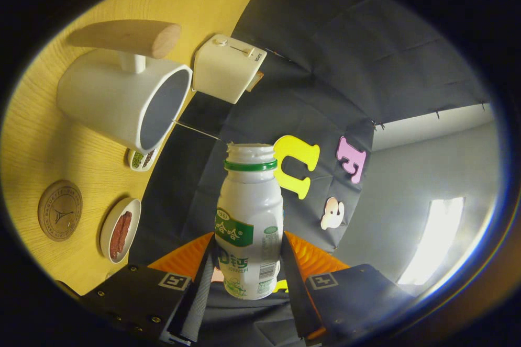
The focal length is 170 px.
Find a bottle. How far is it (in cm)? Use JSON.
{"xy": [250, 222], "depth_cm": 10.2}
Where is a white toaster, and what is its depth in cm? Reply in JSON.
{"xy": [228, 68], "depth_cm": 39.4}
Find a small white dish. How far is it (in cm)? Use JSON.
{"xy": [120, 230], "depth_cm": 27.2}
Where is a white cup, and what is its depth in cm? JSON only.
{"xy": [124, 100], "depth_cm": 7.2}
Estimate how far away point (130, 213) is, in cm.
32.5
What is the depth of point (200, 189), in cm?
71.3
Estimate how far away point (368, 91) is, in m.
0.924
